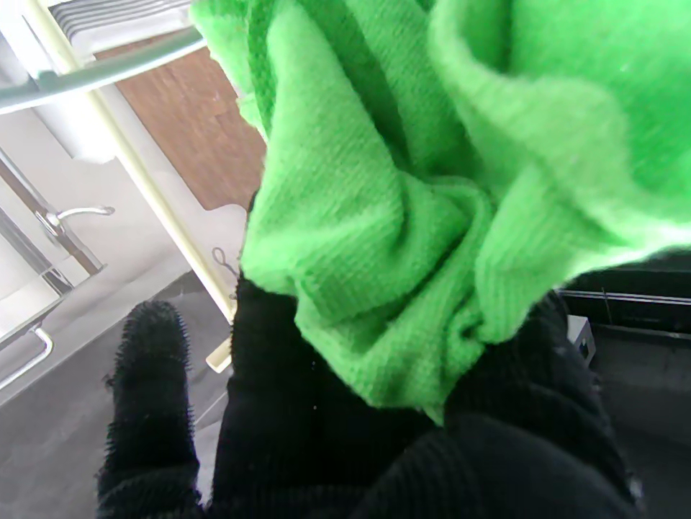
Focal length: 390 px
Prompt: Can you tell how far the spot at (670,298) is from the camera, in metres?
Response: 2.531 metres

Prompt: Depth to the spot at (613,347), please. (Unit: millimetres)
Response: 2678 millimetres

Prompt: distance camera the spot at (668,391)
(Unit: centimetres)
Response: 221.6 centimetres

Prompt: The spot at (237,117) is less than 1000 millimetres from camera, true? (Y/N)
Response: Y

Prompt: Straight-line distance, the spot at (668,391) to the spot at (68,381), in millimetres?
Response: 2898 millimetres

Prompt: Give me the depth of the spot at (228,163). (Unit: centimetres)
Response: 60.4 centimetres

